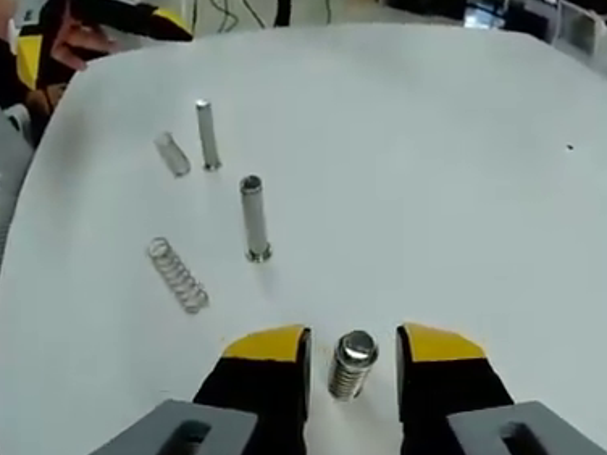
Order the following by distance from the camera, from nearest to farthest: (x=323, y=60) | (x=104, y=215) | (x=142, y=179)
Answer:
(x=104, y=215) → (x=142, y=179) → (x=323, y=60)

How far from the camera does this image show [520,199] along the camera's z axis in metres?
0.253

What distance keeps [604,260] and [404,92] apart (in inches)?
11.91

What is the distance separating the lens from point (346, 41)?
52.9cm

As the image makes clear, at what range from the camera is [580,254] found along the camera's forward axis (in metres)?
0.208

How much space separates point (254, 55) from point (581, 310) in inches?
20.04

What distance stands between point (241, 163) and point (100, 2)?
208 millimetres

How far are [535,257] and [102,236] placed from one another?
31.5cm

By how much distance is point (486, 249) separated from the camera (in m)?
0.218

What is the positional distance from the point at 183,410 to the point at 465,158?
0.308 meters

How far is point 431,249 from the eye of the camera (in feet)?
0.719

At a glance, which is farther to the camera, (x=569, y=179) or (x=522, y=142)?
(x=522, y=142)

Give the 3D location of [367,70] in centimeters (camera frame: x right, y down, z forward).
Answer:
(8.6, -21.8, 43.3)

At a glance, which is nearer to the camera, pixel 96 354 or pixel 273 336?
pixel 273 336

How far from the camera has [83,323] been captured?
6.76 inches

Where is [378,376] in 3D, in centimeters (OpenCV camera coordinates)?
(3.6, 7.7, 16.1)

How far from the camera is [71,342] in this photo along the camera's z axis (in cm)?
16.2

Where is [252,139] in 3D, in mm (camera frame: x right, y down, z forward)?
(-48, -80, 305)

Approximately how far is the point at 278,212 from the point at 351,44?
42.0 cm

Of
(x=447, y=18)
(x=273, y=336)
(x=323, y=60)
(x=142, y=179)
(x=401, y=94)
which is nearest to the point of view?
(x=273, y=336)

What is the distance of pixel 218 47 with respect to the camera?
49.3 cm

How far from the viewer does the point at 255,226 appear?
19.2cm

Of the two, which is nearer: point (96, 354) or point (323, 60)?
point (96, 354)
